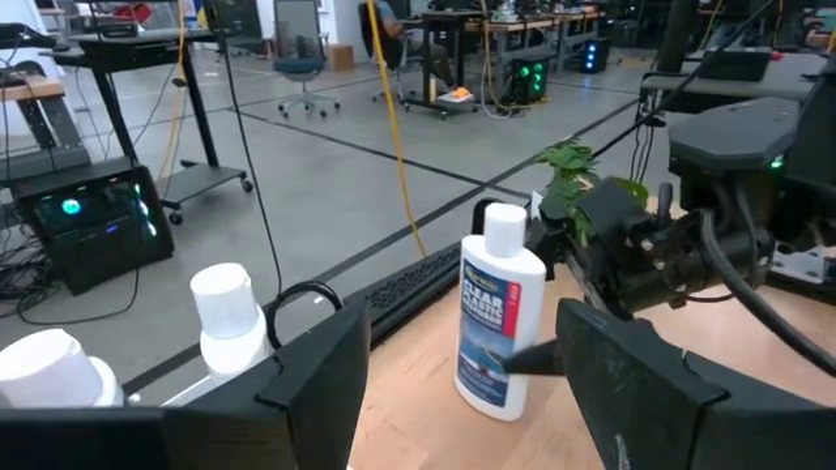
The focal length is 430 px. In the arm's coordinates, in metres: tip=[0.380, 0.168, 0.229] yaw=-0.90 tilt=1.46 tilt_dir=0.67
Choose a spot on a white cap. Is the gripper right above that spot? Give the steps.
White cap: pixel (222, 285)
Where the gripper would land: below the picture
Gap right in the picture ~ -0.105 m
Gap up in the picture ~ 0.081 m
Picture right, in the arm's axes = (cos(yaw), sin(yaw)) = (cos(-0.90), sin(-0.90)) = (0.622, -0.783)
Picture up, in the arm's axes = (-sin(yaw), cos(yaw)) = (0.783, 0.622)
Move = gap right * picture right + gap up * picture up = -0.105 * (0.622, -0.783) + 0.081 * (0.783, 0.622) = (-0.002, 0.133) m
New position = tip + move = (0.380, 0.168) + (-0.002, 0.133) = (0.378, 0.301) m
Length of the move = sqrt((-0.002)**2 + 0.133**2) = 0.133 m
Lined up (within 0.02 m)? 0.133 >= 0.02, so no
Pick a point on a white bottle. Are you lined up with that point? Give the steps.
White bottle: pixel (503, 269)
Where the gripper would land: below the picture
Gap right in the picture ~ 0.043 m
Gap up in the picture ~ 0.149 m
Picture right, in the arm's axes = (cos(yaw), sin(yaw)) = (cos(-0.90), sin(-0.90)) = (0.622, -0.783)
Picture up, in the arm's axes = (-sin(yaw), cos(yaw)) = (0.783, 0.622)
Move = gap right * picture right + gap up * picture up = 0.043 * (0.622, -0.783) + 0.149 * (0.783, 0.622) = (0.143, 0.059) m
New position = tip + move = (0.380, 0.168) + (0.143, 0.059) = (0.523, 0.227) m
Length of the move = sqrt(0.143**2 + 0.059**2) = 0.155 m
Lined up (within 0.02 m)? 0.155 >= 0.02, so no
